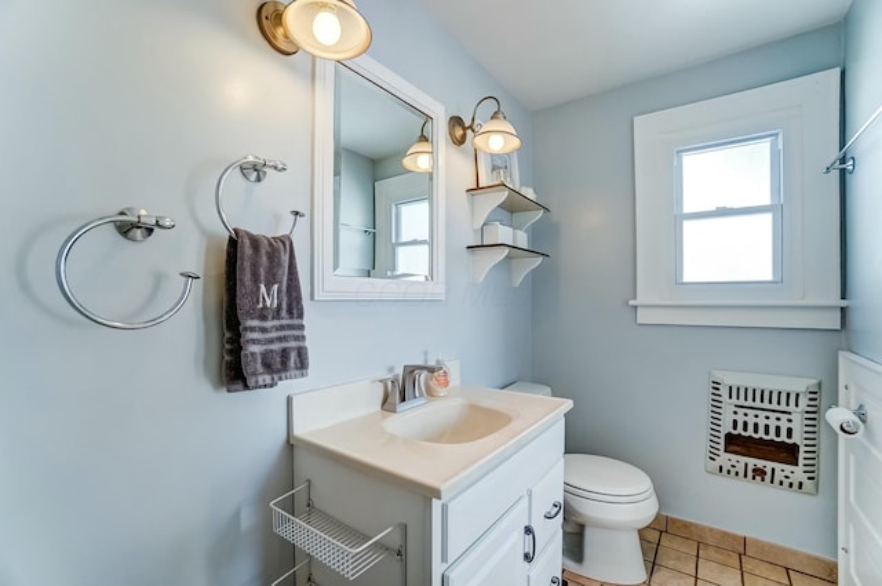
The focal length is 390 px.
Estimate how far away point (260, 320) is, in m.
0.904
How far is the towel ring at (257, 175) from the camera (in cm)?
95.2
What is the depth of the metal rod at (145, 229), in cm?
70.9
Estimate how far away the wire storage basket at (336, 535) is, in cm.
90.7
